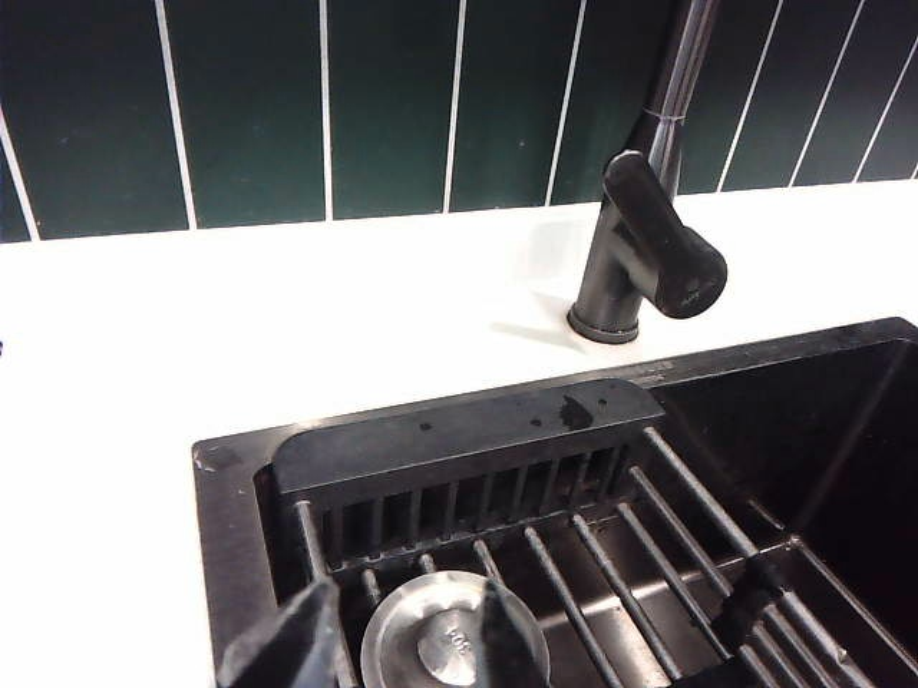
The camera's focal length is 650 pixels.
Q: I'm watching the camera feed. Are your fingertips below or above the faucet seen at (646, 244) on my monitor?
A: Below.
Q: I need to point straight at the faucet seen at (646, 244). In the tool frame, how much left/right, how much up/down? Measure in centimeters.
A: Right 10.1 centimeters, then down 4.3 centimeters.
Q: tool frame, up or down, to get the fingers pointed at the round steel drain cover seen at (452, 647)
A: Down.
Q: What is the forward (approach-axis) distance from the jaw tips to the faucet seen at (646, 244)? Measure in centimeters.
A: 27.0 centimeters.
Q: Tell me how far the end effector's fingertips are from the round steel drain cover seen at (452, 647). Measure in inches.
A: 8.9 inches.
